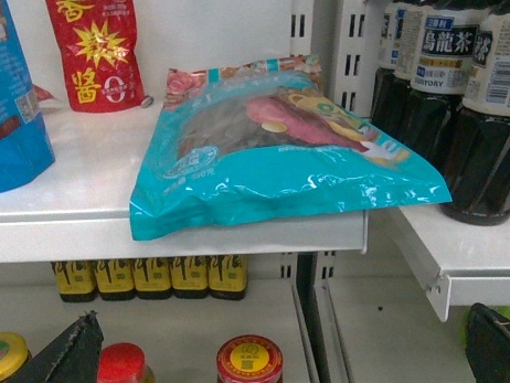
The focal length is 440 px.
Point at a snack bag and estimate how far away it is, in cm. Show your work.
Position in the image: (92, 12)
Edge pixels: (57, 44), (136, 25)
Size in pixels = √((136 - 57)² + (44 - 25)²) = 81 px
Actual size ≈ 9.5 cm
Depth = focal length · actual size / size in pixels = 440 · 9.5 / 81 = 51.6 cm
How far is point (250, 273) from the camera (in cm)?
76.6
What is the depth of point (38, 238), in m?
0.313
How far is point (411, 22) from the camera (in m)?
0.467
